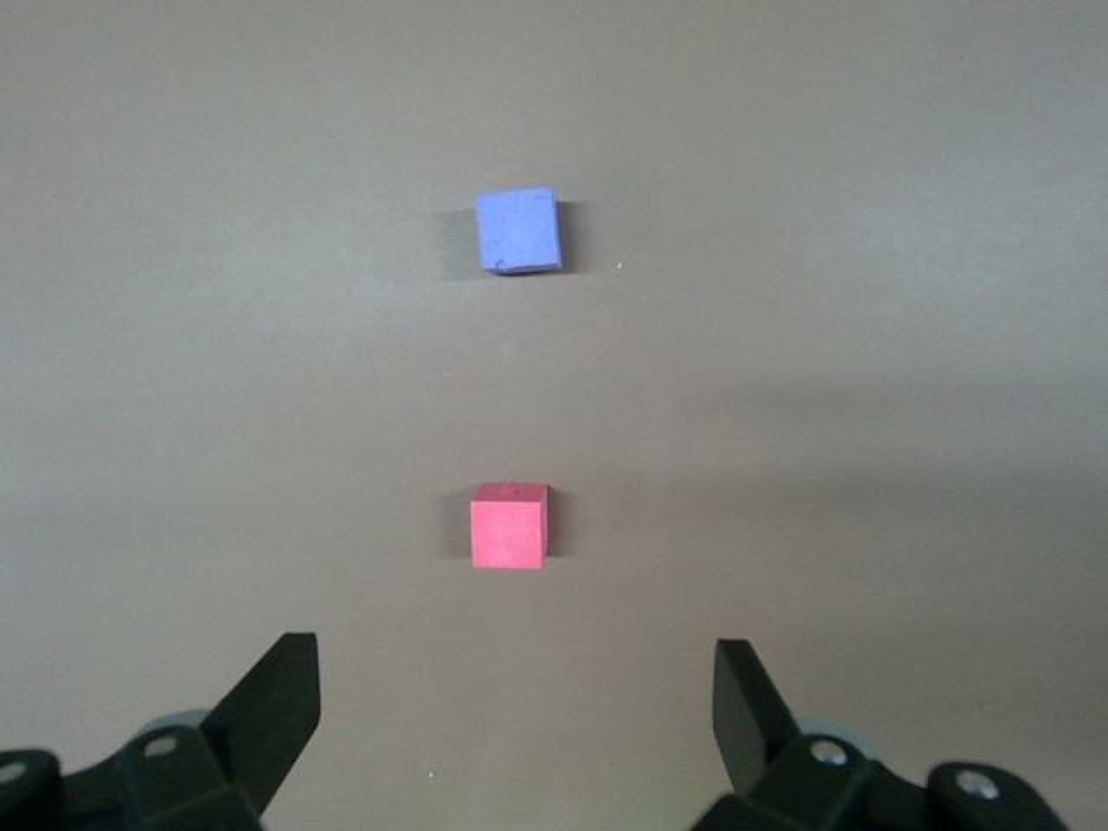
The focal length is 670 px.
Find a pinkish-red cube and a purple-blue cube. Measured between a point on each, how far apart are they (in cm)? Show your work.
Pinkish-red cube: at (506, 509), depth: about 56.7 cm
Purple-blue cube: at (516, 220), depth: about 52.8 cm
Difference in the image plane: about 23.3 cm
Depth difference = 56.7 - 52.8 = 3.9 cm
Distance = sqrt(difference in the image plane^2 + depth difference^2) = sqrt(23.3^2 + 3.9^2) = 23.6 cm
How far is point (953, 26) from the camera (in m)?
0.538
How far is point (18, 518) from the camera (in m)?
0.651
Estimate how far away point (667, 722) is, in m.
0.645
